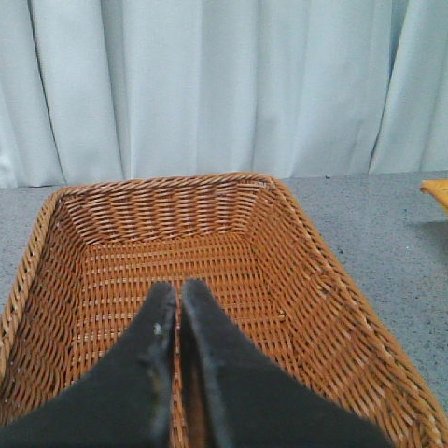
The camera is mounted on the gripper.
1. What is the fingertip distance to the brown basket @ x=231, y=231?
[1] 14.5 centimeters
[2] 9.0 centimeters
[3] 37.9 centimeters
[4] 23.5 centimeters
[3] 37.9 centimeters
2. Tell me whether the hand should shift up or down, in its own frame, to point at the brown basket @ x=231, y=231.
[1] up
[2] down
[2] down
